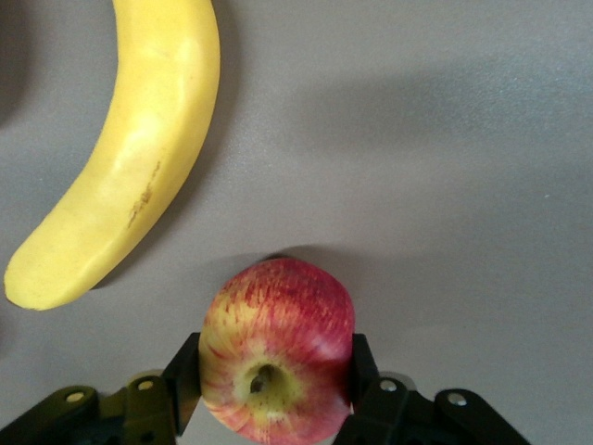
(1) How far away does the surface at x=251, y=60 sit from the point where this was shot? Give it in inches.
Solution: 6.3 in
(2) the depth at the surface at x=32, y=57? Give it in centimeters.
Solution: 16.9 cm
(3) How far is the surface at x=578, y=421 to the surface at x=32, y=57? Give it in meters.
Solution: 0.335 m
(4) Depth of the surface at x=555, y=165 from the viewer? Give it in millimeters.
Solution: 162 mm
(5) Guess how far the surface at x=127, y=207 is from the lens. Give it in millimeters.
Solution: 144 mm
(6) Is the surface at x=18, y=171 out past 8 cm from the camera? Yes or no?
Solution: Yes
